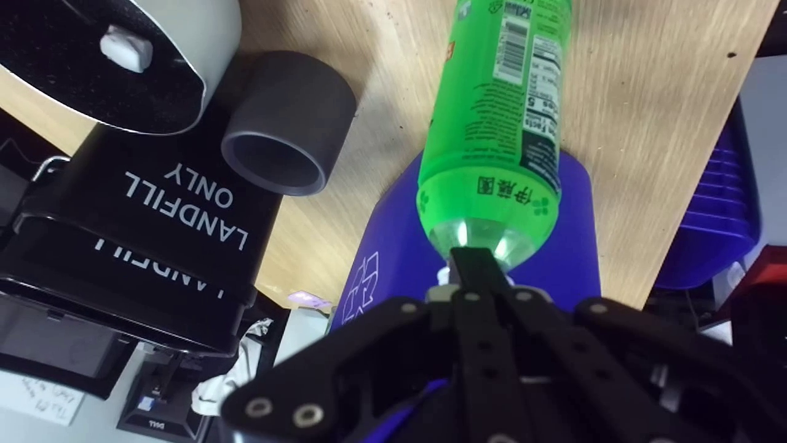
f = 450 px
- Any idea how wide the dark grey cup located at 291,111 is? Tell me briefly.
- roughly 0.083 m
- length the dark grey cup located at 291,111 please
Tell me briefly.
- It comes to about 0.117 m.
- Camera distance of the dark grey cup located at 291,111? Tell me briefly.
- Somewhere near 0.331 m.
